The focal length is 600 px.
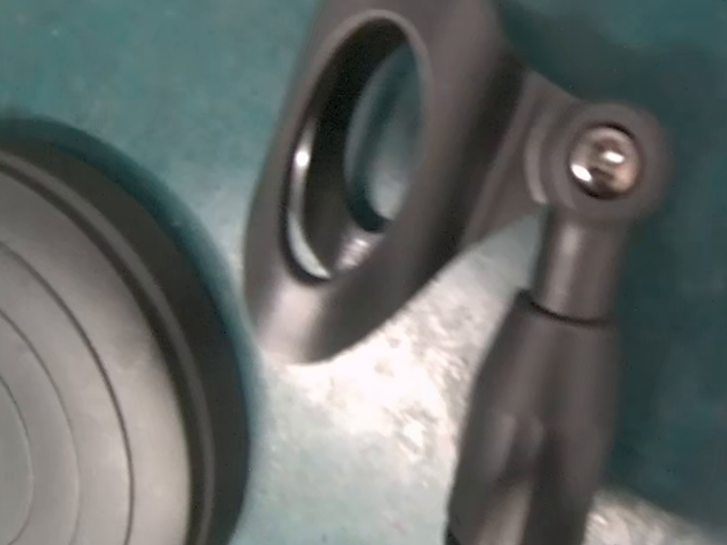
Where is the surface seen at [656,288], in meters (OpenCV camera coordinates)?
(0.054, 0.003, 0.102)

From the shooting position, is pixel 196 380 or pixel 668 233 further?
pixel 196 380

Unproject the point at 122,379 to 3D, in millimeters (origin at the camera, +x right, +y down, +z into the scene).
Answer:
(-48, 20, 135)

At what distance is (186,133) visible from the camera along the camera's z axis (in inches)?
5.37

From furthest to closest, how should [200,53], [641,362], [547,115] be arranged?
[200,53] > [641,362] > [547,115]

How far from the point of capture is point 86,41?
14.2 centimetres

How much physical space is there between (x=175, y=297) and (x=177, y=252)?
1.1 centimetres

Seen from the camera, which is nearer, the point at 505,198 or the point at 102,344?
the point at 505,198

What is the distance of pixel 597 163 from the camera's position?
0.08 m

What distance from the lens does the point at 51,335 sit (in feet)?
0.45

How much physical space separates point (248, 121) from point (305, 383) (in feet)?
0.18

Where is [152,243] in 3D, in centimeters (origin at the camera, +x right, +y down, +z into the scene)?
(-4.3, -0.6, 13.7)

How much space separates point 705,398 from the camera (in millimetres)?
103

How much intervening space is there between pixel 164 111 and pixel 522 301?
8.9 centimetres

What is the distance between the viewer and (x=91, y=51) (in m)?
0.14

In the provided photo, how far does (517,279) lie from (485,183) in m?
0.03

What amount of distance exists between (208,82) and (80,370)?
61mm

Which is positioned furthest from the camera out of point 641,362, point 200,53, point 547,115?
point 200,53

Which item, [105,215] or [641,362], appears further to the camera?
[105,215]

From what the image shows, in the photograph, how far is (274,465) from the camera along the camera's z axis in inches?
5.77

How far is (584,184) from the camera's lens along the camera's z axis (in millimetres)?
82

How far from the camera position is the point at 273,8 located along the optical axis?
12.2 centimetres

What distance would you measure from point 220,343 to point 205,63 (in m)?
0.06
